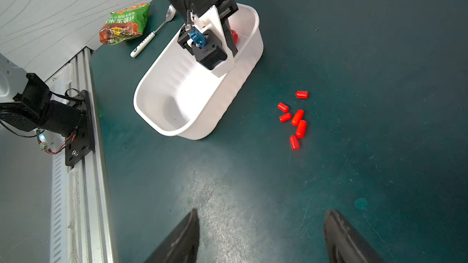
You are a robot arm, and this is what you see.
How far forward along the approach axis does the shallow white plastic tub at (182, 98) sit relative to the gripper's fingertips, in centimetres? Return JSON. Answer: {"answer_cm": 30.7}
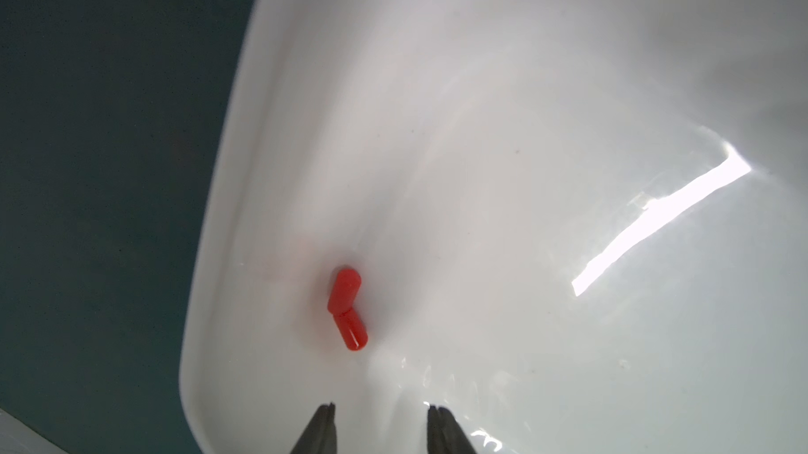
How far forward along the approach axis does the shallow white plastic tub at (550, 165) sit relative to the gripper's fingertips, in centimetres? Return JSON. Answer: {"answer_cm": 2.3}
